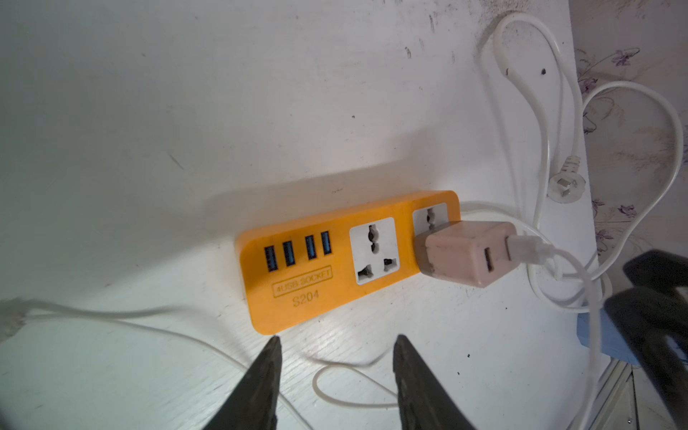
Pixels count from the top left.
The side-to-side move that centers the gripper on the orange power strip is 15mm to the left.
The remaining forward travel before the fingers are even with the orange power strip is 46mm.
